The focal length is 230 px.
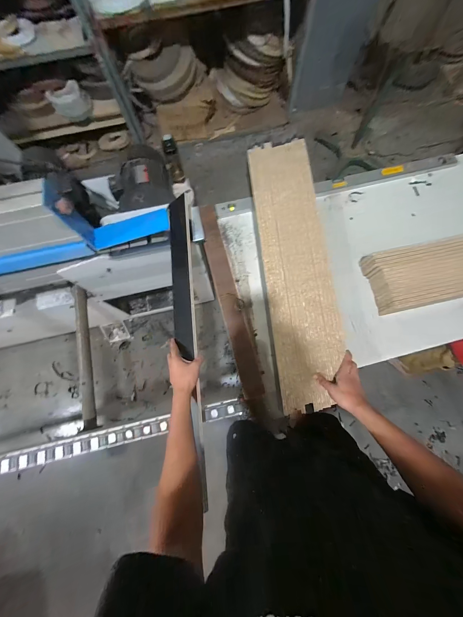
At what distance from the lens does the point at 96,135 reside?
1.859 meters

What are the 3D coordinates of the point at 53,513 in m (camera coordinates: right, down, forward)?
(-1.130, 1.308, 1.477)

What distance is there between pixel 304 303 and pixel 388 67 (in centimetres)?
208.2

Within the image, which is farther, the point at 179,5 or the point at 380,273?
the point at 179,5

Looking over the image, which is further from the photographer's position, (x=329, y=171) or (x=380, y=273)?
(x=329, y=171)

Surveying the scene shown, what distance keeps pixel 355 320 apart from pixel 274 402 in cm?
41.8

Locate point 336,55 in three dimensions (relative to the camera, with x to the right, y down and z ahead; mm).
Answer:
(821, -1970, 1821)

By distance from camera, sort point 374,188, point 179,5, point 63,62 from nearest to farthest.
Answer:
point 374,188, point 179,5, point 63,62

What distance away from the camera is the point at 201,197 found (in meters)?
2.235

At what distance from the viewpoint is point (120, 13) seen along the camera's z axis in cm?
129.2

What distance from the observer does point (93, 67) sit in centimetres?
145.4

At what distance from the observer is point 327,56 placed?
72.25 inches

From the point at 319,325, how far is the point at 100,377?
1465 mm

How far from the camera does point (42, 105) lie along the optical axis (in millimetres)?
1588

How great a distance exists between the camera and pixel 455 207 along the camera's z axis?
913 mm

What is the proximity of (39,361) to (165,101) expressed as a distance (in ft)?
6.822

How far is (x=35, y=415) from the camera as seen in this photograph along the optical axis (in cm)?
149.7

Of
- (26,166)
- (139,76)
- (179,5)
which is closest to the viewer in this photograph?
(26,166)

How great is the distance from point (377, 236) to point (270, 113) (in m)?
1.725

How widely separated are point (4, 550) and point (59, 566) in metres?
0.340

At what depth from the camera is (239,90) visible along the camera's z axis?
6.151 feet

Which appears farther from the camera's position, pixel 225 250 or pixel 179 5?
pixel 179 5

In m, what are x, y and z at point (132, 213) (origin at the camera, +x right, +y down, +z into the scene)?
(-0.333, -0.321, 0.790)
